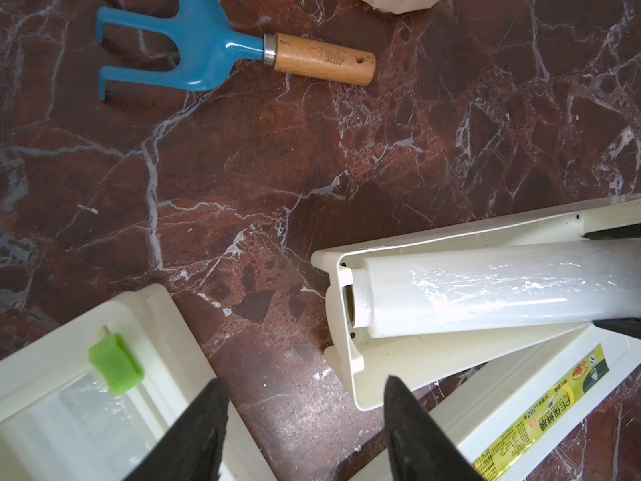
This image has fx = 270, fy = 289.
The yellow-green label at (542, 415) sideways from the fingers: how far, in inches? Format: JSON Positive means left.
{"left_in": -8.5}
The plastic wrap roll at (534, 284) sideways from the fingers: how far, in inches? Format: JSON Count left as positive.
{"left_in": -5.8}
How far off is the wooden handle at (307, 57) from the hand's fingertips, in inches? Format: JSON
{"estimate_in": 7.9}
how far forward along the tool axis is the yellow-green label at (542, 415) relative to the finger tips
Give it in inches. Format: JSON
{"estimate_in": 3.5}
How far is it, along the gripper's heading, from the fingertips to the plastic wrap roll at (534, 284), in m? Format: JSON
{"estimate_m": 0.080}
